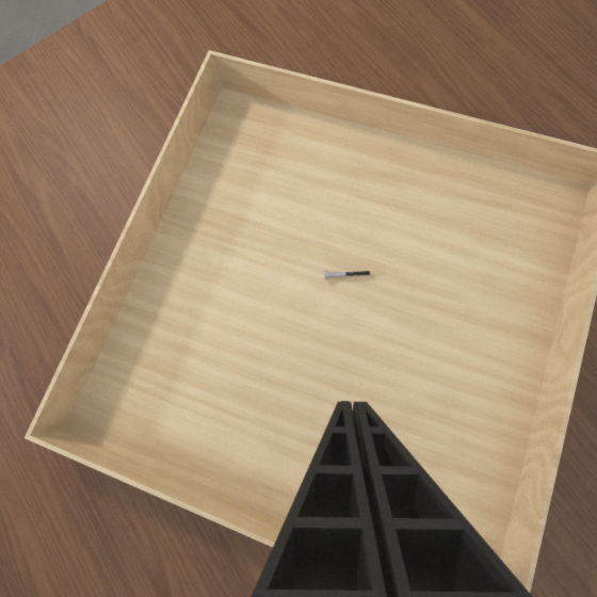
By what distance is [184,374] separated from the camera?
23.9 cm

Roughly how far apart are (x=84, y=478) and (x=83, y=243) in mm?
143

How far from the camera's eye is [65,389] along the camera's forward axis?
8.87 inches

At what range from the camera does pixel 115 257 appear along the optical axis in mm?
230

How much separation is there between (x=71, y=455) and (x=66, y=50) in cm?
28.5

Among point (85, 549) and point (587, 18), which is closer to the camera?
point (85, 549)

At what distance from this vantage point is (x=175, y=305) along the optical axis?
0.817ft

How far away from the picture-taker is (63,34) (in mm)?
307

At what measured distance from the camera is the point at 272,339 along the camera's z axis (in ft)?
0.787

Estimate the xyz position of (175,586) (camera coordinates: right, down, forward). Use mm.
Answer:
(-65, 152, 217)

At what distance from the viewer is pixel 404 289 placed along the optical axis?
241 millimetres

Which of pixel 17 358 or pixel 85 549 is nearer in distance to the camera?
pixel 85 549

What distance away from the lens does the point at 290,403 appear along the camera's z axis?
0.757 ft

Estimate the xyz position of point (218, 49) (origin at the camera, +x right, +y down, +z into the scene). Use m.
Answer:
(-0.057, -0.178, 0.294)

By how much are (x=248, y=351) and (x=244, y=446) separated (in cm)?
5.2

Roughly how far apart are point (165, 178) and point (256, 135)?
0.217ft

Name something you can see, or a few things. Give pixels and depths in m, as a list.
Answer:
- tray (274, 343): 0.239 m
- bolt (344, 274): 0.241 m

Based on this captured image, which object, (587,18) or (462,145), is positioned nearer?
(462,145)
